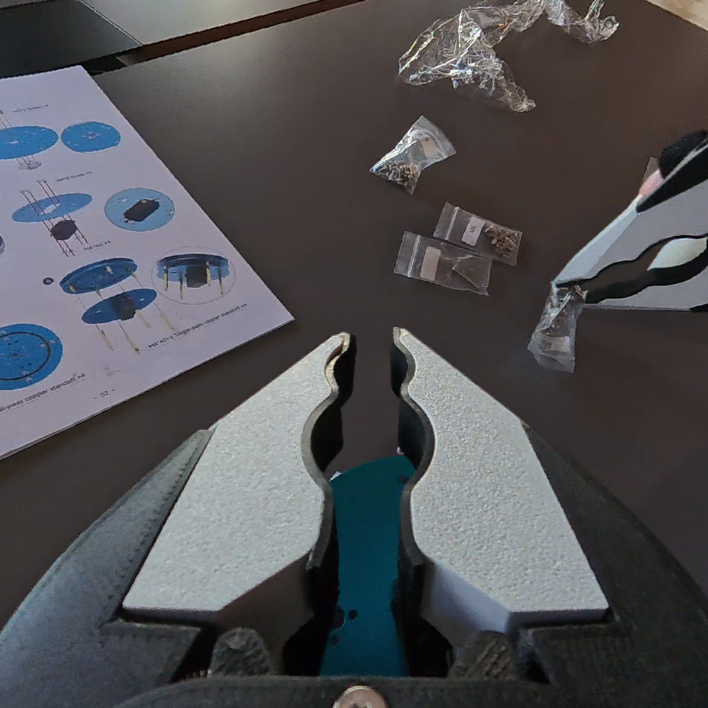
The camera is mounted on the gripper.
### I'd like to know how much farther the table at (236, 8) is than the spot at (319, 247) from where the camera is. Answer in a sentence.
Along the optical axis, the table at (236, 8) is offset behind the spot at (319, 247) by 170 millimeters.

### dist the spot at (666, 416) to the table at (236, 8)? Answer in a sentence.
From the spot at (666, 416) to the table at (236, 8) it is 521 millimeters.

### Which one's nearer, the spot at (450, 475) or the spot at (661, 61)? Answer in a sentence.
Comparing the spot at (450, 475) with the spot at (661, 61), the nearer to the camera is the spot at (450, 475).

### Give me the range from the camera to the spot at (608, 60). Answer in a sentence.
From the look of it, the spot at (608, 60) is 567 millimeters from the camera.

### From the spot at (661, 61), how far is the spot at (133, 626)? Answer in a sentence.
As the crow flies, the spot at (661, 61) to the spot at (133, 626) is 785 millimeters.

